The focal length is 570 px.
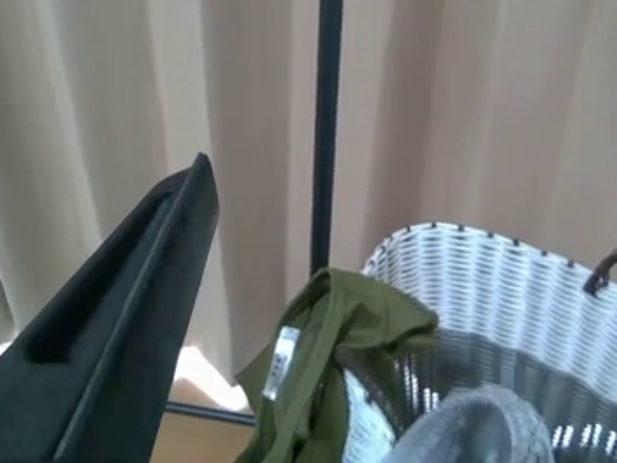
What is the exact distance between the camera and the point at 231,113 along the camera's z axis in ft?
2.721

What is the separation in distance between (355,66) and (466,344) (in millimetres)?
397

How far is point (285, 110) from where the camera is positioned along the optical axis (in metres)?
0.808

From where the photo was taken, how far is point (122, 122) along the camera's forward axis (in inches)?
32.16

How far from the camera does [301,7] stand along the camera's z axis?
2.372 ft

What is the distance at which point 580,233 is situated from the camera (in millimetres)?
820

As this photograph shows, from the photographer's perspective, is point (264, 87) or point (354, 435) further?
point (264, 87)

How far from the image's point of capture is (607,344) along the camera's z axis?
1.993 feet

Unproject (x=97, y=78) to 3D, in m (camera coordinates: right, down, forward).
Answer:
(-0.279, -0.206, 0.794)

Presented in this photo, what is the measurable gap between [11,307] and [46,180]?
10.78 inches

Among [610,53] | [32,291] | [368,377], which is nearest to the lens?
[368,377]

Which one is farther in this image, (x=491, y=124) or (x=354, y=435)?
(x=491, y=124)

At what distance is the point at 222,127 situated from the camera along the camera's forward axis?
2.770ft

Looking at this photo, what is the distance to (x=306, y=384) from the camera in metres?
0.455

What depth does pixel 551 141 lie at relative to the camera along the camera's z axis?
2.464 feet

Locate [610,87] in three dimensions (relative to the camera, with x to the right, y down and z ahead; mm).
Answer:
(391, -187, 688)

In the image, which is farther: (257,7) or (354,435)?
(257,7)

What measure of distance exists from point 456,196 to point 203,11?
43.2cm

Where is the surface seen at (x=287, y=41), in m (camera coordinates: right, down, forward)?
(-0.026, -0.251, 0.752)

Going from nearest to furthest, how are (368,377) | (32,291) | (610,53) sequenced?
(368,377), (610,53), (32,291)

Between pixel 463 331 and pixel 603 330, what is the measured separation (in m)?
0.183

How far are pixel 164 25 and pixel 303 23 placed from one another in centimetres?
17.3

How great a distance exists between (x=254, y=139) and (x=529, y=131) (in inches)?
15.47
